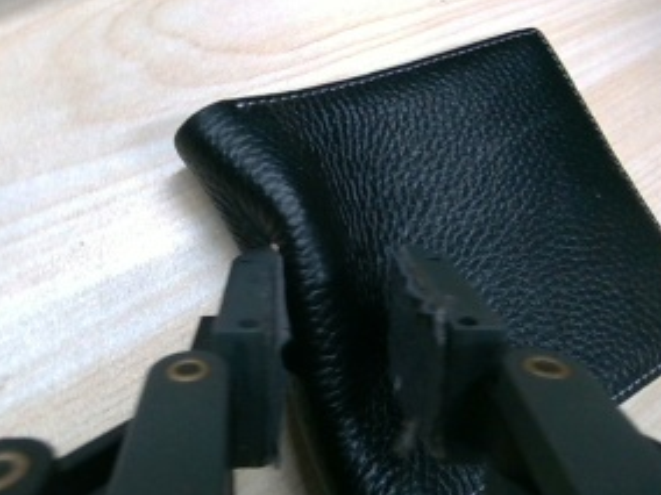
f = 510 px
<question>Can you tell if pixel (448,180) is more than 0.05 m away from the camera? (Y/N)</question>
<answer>Y</answer>
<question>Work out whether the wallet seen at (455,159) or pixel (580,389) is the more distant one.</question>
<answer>wallet seen at (455,159)</answer>
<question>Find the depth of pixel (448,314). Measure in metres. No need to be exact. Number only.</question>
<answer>0.07</answer>
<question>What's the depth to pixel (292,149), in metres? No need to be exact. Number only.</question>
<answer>0.10</answer>
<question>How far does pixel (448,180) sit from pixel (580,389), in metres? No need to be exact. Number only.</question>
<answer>0.07</answer>
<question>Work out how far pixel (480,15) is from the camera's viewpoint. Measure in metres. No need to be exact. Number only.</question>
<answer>0.16</answer>
